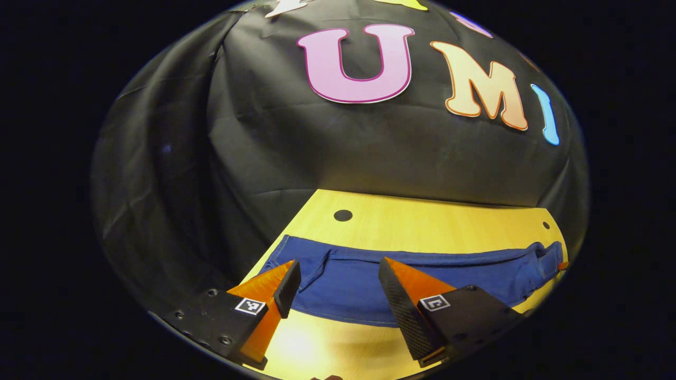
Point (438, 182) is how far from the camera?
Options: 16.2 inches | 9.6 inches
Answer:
16.2 inches
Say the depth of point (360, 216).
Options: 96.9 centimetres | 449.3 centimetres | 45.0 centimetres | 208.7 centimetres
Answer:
45.0 centimetres
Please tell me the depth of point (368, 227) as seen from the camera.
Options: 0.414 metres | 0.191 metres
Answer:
0.414 metres
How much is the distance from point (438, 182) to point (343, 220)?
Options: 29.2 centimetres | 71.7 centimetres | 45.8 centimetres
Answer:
29.2 centimetres
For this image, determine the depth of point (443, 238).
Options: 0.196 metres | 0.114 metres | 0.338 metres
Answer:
0.338 metres
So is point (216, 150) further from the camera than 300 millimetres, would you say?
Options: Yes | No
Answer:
Yes
